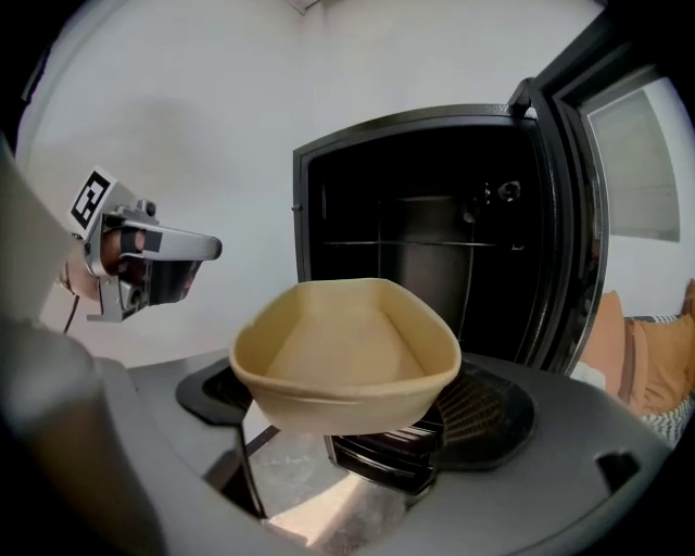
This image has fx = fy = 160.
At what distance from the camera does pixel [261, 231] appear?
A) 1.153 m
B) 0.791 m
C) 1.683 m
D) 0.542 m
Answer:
D
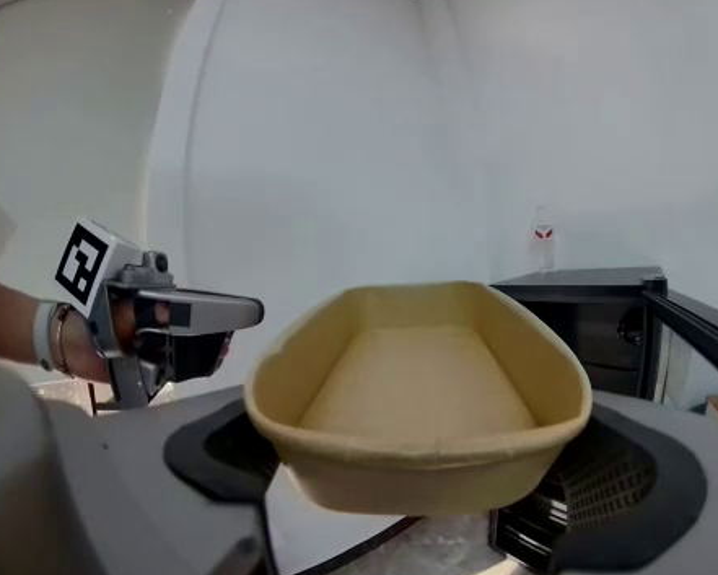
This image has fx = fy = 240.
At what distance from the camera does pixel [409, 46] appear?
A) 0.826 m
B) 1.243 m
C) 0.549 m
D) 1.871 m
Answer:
A
